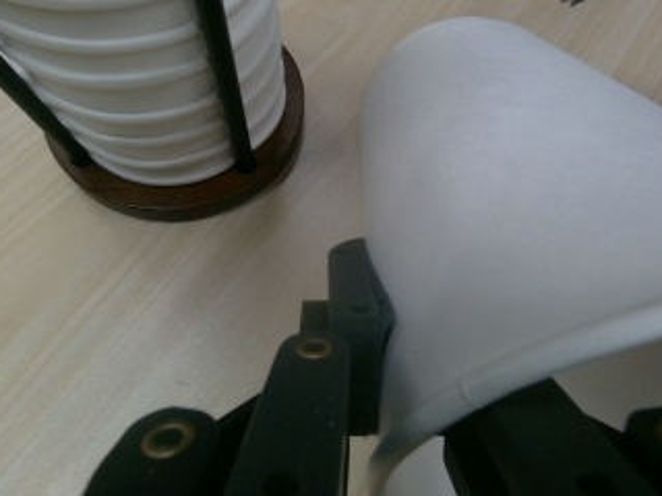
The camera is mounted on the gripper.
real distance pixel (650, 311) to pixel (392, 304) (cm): 4.2
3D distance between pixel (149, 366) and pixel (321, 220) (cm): 8.6
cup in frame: YES.
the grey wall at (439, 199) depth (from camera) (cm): Not in this picture.
